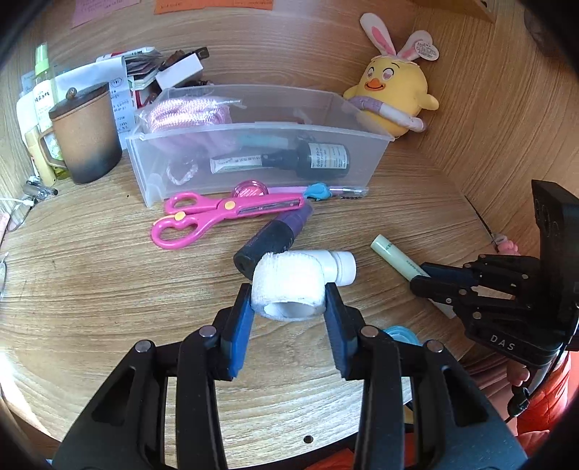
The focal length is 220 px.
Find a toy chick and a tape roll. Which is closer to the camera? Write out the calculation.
Toy chick: pixel (391, 90), depth ≈ 29.9 cm
Tape roll: pixel (288, 289), depth ≈ 9.9 cm
Depths: 9.9 < 29.9
Closer to the camera: tape roll
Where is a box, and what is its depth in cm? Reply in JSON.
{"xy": [177, 163], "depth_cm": 16.7}
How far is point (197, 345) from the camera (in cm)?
6.6
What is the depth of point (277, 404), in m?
0.10
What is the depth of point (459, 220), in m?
0.26
